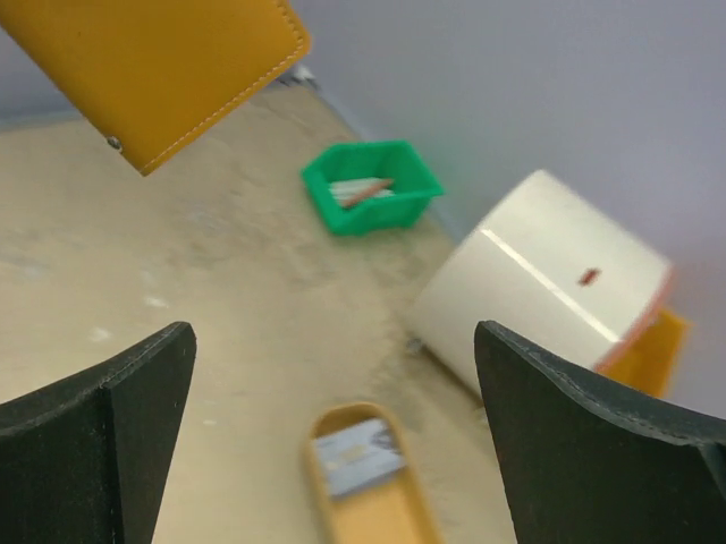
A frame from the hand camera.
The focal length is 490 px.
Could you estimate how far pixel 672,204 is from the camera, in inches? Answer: Depth: 23.2 inches.
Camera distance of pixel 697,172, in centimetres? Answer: That's 56.3 centimetres.
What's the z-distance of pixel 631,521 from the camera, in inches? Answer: The depth is 2.9 inches.
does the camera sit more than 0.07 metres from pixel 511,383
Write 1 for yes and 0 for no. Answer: 1
